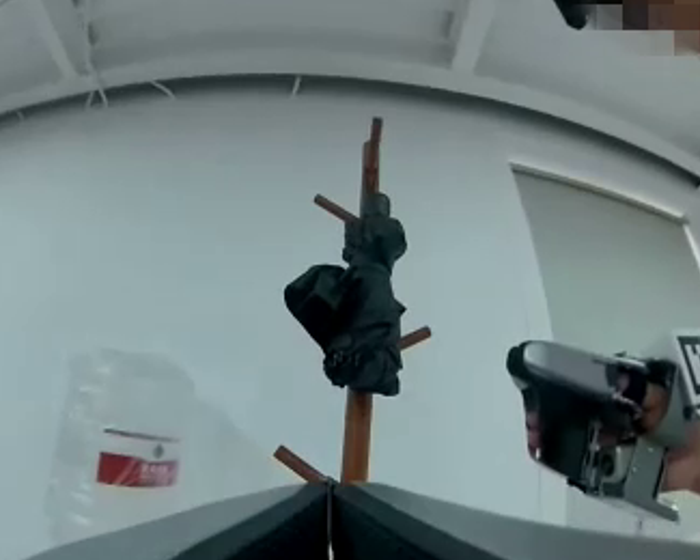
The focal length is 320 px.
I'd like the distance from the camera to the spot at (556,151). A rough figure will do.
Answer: It's roughly 62 in from the lens.
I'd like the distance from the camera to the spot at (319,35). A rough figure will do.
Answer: It's roughly 55 in from the lens.
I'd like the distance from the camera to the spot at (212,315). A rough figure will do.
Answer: It's roughly 35 in from the lens.
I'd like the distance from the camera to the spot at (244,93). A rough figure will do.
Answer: It's roughly 59 in from the lens.
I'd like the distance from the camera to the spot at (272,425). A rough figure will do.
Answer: It's roughly 29 in from the lens.
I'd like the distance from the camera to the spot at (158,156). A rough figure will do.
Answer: It's roughly 48 in from the lens.
